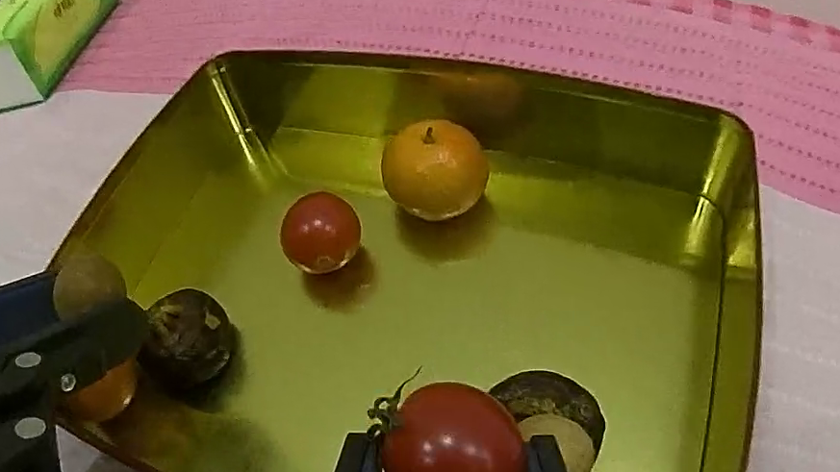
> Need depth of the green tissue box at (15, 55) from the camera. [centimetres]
approximately 30.9 centimetres
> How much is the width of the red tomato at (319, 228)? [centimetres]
approximately 3.0 centimetres
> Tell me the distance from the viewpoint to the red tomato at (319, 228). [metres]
approximately 0.213 metres
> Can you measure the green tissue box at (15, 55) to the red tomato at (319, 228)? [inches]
approximately 12.2 inches
